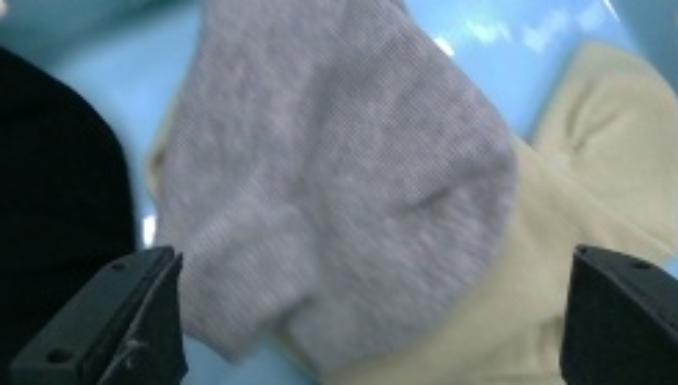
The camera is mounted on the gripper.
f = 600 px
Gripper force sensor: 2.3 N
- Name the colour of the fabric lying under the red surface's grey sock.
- The surface is blue, not red; the fabric is pale yellow-green.
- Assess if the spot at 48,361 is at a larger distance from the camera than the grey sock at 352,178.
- no
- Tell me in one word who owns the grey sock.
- Unknown
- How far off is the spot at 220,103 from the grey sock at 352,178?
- Around 3.6 cm.
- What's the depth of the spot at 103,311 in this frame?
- 7.6 cm from the camera.
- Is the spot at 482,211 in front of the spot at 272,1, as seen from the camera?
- no
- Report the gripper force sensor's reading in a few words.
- It reads 2.3 N.
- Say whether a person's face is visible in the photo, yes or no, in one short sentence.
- No, there is no face in view.
